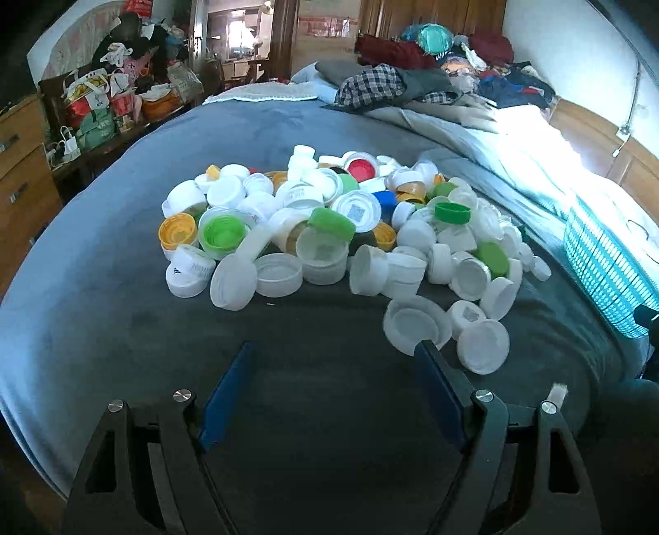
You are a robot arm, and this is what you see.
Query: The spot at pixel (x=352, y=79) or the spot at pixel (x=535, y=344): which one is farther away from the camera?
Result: spot at pixel (x=352, y=79)
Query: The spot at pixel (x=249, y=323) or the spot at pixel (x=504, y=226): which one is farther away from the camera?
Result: spot at pixel (x=504, y=226)
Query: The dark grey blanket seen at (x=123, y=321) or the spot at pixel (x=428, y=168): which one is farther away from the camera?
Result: spot at pixel (x=428, y=168)
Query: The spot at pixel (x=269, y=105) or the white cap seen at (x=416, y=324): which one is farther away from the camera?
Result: spot at pixel (x=269, y=105)
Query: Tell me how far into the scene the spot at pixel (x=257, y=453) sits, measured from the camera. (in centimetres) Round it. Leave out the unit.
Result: 10
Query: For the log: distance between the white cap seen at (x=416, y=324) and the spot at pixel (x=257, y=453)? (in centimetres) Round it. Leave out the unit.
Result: 12
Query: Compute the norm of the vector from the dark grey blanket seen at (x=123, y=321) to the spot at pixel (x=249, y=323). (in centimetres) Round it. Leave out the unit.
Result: 9
